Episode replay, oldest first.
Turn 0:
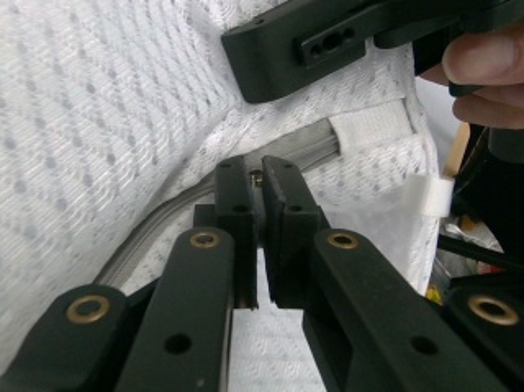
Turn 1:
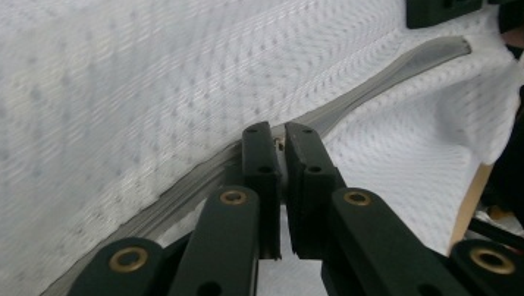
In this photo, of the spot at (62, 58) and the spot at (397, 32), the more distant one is the spot at (397, 32).
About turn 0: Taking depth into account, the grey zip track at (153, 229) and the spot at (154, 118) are 36 millimetres apart.
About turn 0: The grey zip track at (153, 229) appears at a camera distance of 100 millimetres.
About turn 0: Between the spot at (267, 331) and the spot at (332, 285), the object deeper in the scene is the spot at (267, 331).
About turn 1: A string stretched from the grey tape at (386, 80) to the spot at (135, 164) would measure 141 millimetres.
